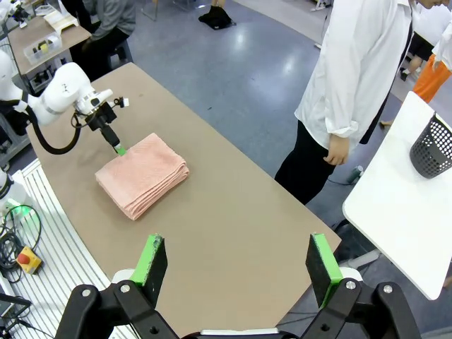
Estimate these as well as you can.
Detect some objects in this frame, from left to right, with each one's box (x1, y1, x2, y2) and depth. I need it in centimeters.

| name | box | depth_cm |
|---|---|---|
| clear plastic bin | [24, 32, 62, 64] | 134.5 |
| pink folded towel | [95, 133, 189, 220] | 74.0 |
| black bag | [198, 6, 234, 30] | 287.0 |
| black perforated basket | [410, 114, 452, 179] | 86.2 |

